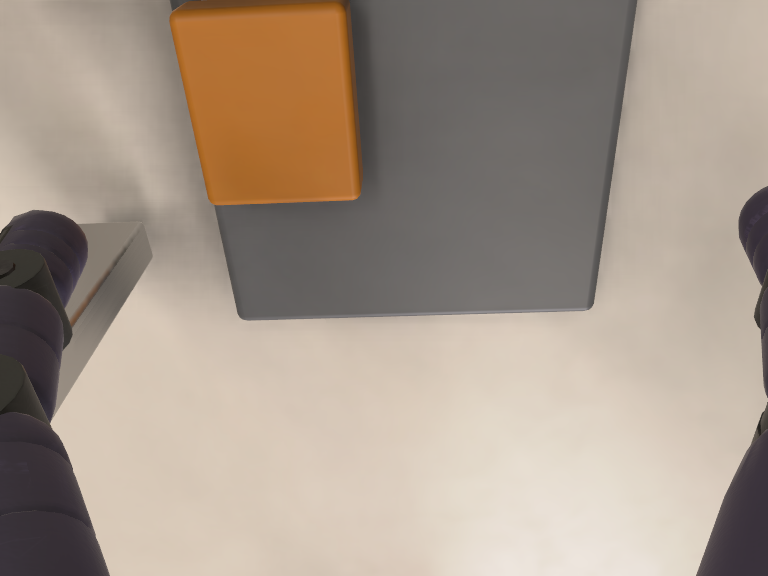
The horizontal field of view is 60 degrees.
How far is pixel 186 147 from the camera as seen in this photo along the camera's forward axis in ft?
0.794

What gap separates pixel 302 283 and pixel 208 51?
9.3cm

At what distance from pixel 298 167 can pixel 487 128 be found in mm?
63

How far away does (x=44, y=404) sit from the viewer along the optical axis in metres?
0.098

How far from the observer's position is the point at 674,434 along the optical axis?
314 mm

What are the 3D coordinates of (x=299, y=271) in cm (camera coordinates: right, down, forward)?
(-3.2, -0.6, 24.9)

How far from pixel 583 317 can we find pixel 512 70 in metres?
0.117

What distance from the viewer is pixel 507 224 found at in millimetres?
235

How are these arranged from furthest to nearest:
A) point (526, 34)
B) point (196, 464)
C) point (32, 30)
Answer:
point (196, 464)
point (32, 30)
point (526, 34)

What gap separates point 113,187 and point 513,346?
17.5cm

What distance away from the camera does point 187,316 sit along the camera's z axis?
0.932 feet

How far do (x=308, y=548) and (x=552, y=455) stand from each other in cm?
14.7

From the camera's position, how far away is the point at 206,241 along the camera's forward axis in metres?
0.263

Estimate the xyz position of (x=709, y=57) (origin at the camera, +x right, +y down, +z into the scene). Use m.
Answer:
(0.108, -0.076, 0.219)

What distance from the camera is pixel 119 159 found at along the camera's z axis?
0.805ft

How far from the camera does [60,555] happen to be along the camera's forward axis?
68mm

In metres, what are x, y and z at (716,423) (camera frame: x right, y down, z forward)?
(0.155, 0.063, 0.310)

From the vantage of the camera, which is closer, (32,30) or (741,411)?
(32,30)

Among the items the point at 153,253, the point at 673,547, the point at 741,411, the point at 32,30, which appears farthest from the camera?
the point at 673,547

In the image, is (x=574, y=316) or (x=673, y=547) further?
(x=673, y=547)

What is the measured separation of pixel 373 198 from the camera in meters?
0.231

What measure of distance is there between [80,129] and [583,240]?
0.608 ft

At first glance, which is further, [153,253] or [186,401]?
[186,401]
